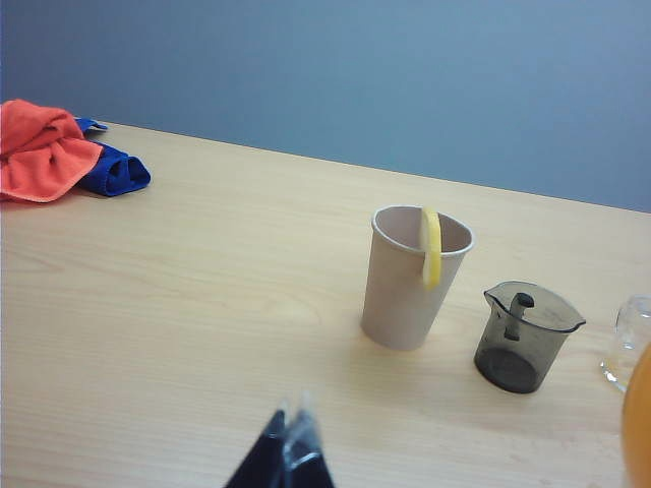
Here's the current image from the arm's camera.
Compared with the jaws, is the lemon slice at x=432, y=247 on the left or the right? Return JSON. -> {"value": "right"}
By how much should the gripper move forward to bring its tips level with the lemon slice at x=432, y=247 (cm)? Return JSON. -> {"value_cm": 17.2}
